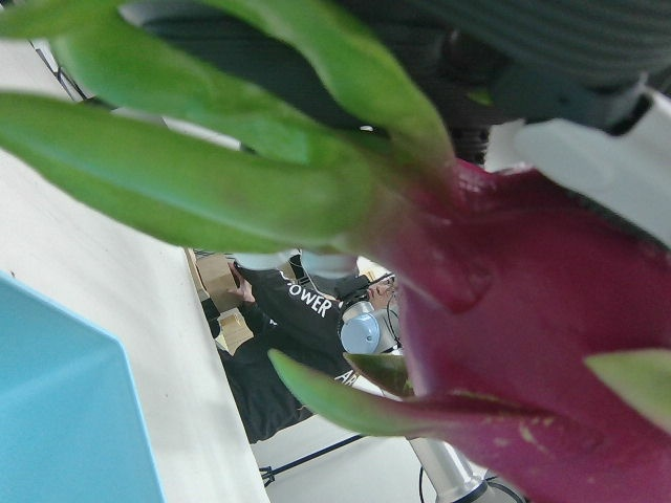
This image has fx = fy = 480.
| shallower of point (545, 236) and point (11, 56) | point (545, 236) |
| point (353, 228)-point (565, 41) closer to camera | point (565, 41) |
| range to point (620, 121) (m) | 0.08 |
